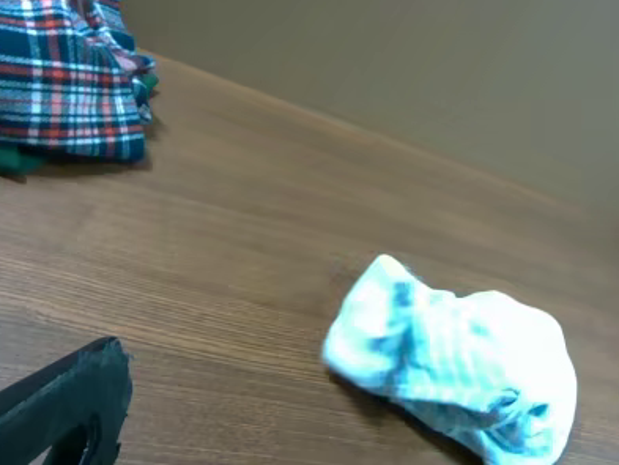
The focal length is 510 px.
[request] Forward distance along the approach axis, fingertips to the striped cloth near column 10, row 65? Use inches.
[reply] 9.5 in
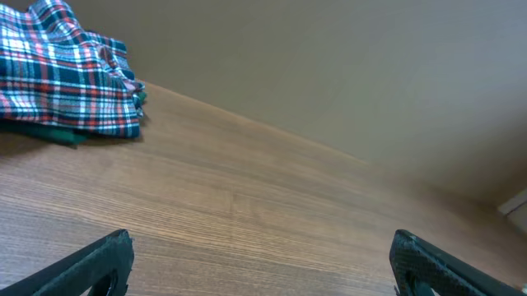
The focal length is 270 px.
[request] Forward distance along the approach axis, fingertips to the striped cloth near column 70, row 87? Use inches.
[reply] 9.5 in
